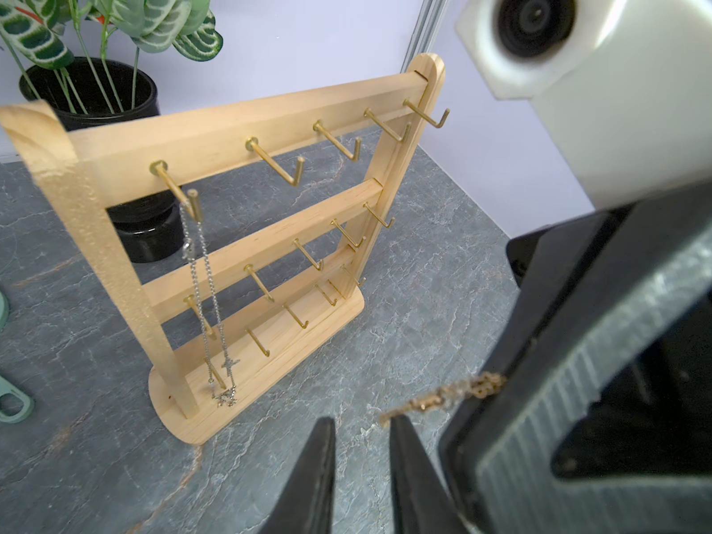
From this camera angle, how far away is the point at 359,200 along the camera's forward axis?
262 mm

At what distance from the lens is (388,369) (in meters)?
0.380

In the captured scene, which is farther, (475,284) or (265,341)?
(475,284)

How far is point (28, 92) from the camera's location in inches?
9.18

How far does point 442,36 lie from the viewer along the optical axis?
0.658m

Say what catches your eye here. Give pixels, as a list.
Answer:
- hook (177, 187)
- silver necklace (225, 397)

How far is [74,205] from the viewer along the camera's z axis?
0.098 meters

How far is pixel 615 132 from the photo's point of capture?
0.076 metres

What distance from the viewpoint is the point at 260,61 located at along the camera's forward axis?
0.529 metres

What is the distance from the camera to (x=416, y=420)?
353mm

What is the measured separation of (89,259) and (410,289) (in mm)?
397

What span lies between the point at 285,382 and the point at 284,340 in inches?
1.72

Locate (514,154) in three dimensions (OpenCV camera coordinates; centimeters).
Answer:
(31.8, -21.1, 59.8)

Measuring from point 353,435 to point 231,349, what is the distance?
160 millimetres

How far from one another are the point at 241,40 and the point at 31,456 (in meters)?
0.557

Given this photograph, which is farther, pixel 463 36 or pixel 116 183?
pixel 116 183

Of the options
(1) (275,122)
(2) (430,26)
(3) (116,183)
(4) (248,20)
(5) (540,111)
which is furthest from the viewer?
(2) (430,26)

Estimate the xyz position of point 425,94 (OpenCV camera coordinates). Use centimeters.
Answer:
(5.1, -11.7, 21.6)
